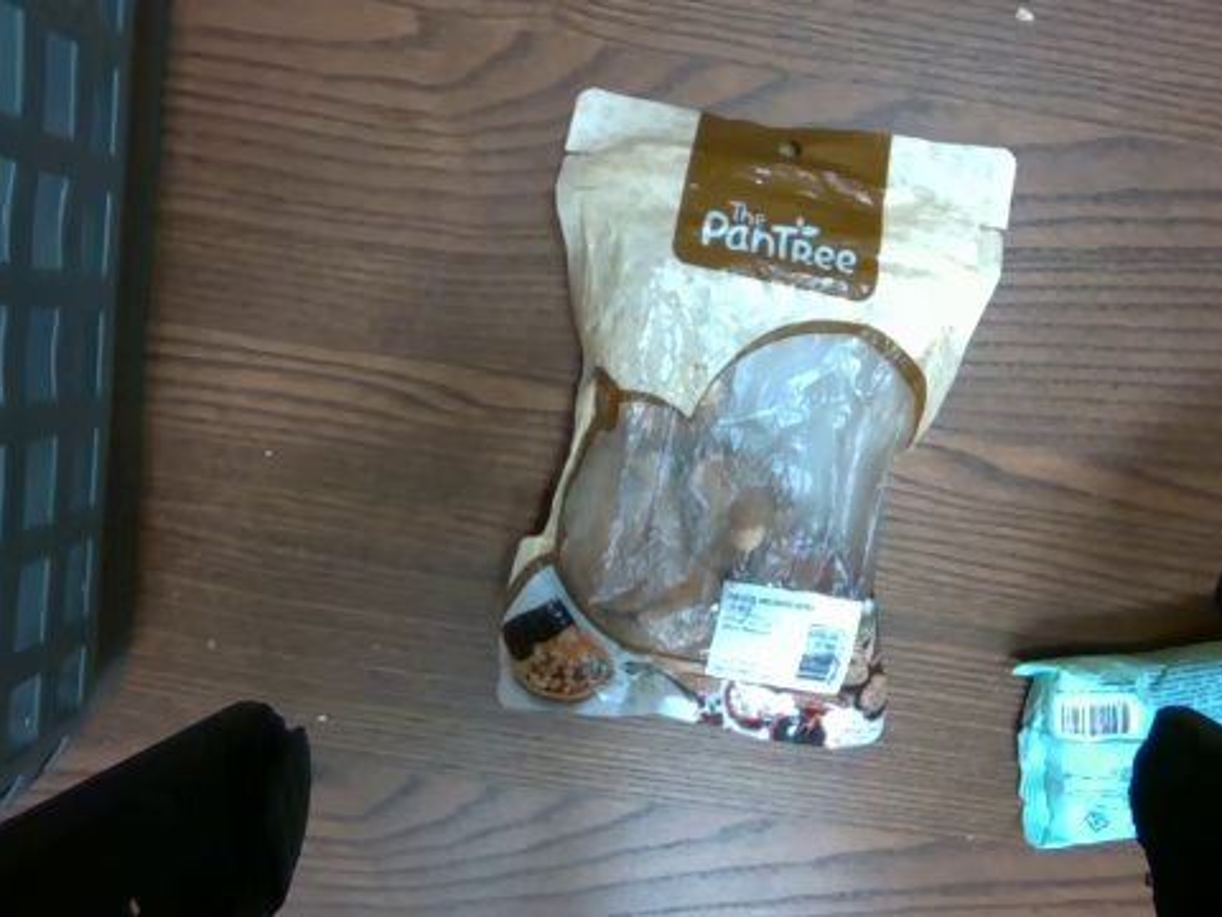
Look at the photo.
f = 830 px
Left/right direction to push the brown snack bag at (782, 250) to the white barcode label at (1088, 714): right.
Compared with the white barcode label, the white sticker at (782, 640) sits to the left in the photo.
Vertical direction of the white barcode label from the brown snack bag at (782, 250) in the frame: down
